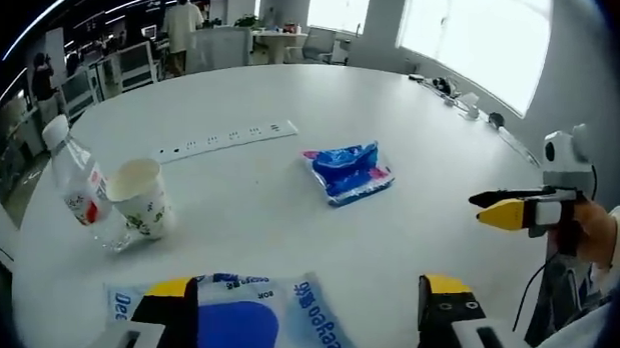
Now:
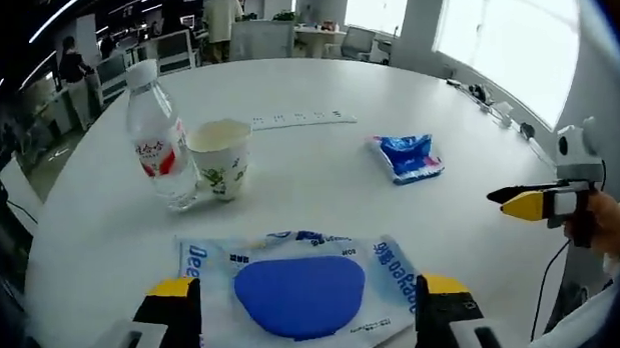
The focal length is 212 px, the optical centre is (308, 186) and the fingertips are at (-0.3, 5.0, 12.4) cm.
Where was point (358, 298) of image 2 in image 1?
[269, 347]
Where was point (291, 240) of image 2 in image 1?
[207, 283]
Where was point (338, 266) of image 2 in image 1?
[249, 312]
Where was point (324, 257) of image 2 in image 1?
[236, 303]
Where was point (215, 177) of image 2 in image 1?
[136, 221]
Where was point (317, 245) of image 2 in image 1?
[231, 288]
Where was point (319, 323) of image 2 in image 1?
out of view
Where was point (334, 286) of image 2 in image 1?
[244, 334]
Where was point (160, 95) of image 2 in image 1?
[75, 149]
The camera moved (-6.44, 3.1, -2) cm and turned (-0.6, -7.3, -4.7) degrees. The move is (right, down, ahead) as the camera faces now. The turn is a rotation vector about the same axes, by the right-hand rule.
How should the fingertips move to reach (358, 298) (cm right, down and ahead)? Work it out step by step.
Same point in image 1: (269, 347)
Lens distortion: too large to triangulate
Depth ≈ 15.3 cm
Right of the camera ≈ 4.1 cm
Down from the camera ≈ 9.2 cm
Offset = (right, down, depth) − fingertips = (4.1, 9.2, 15.3) − (-0.3, 5.0, 12.4) = (4.4, 4.2, 2.9) cm
Would closing now pinch that exact spot? no
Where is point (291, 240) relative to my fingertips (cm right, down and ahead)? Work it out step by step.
Same point in image 1: (207, 283)
Lens distortion: too large to triangulate
Depth ≈ 20.1 cm
Right of the camera = (x − centre x) × depth ÷ focal length = (291 − 308) × 20.1 ÷ 212 = -1.6 cm
Down from the camera = (y − centre y) × depth ÷ focal length = (240 − 186) × 20.1 ÷ 212 = 5.1 cm
Offset = (right, down, depth) − fingertips = (-1.6, 5.1, 20.1) − (-0.3, 5.0, 12.4) = (-1.3, 0.1, 7.7) cm
Would closing now pinch that exact spot? no
